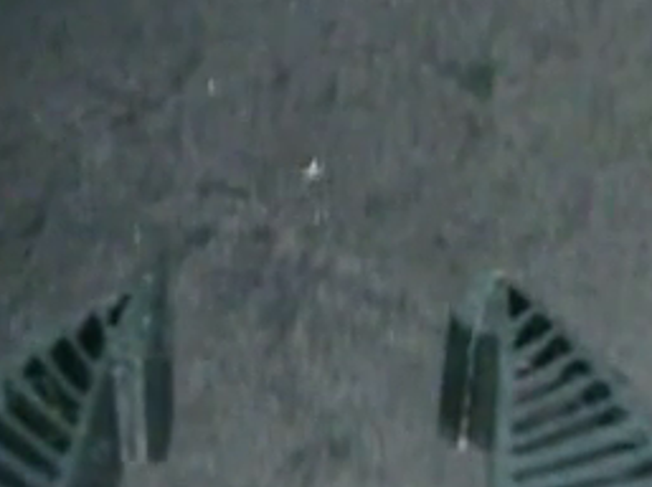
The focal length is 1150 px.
Question: Tell me the distance from the camera to the spot at <110, 105>. Report lengths in centimeters.
Answer: It's about 22.2 cm away.

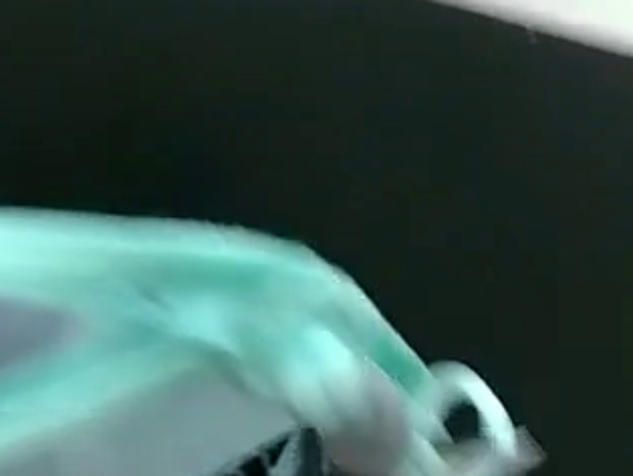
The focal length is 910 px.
Question: Tell me the distance from the camera to the spot at <464, 273>. Report lengths in centimeters.
Answer: It's about 38.1 cm away.

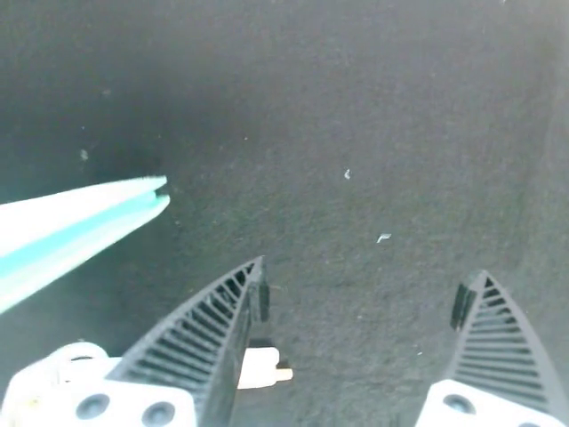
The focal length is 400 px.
Question: Tell me the distance from the camera to the spot at <55, 286>. Report lengths in centimeters.
Answer: It's about 28.8 cm away.

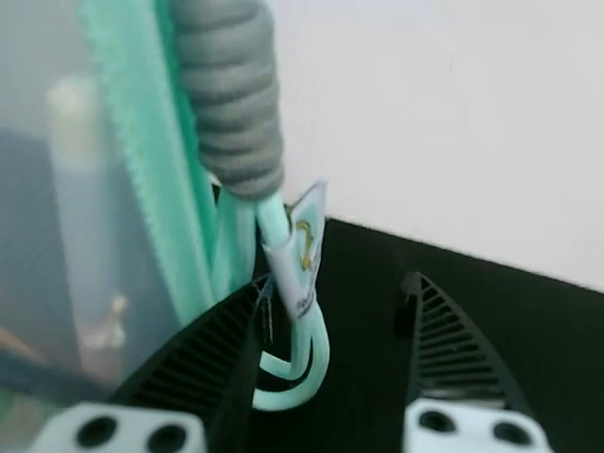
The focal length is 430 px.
Question: Tell me the distance from the camera to the spot at <501, 59>. Report lengths in centimeters.
Answer: It's about 26.5 cm away.

